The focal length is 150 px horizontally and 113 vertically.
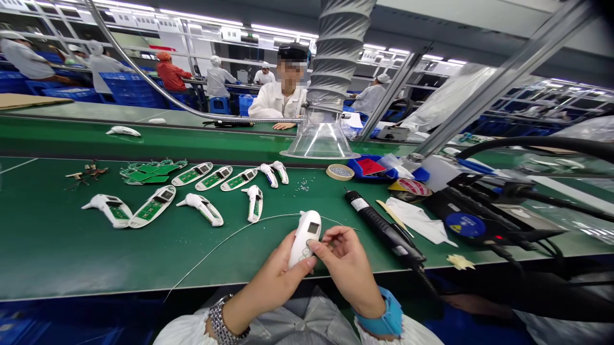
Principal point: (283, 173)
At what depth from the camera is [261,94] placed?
971 millimetres

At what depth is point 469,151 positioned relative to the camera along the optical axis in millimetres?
455

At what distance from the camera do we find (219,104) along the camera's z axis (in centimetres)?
315.7

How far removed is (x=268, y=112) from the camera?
94.2 centimetres

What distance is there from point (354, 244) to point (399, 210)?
250 mm

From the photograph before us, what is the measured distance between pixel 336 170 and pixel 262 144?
2.058 feet

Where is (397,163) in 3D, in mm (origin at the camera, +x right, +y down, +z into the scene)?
(362, -41, 476)

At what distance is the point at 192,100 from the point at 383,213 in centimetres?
441.2

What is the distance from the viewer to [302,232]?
0.23m

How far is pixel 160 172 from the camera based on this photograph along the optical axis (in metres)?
0.38

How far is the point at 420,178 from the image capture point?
478 millimetres

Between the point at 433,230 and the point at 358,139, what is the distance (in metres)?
0.65

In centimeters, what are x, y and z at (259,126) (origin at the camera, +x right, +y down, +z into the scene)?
(-13.7, -35.2, 85.0)

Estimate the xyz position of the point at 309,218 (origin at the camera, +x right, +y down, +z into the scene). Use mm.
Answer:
(42, 97, 241)

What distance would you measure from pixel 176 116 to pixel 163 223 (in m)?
0.76

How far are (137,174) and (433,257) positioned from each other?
2.348 ft

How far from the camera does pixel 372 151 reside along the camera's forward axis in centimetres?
98.5

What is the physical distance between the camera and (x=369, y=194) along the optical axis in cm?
41.9
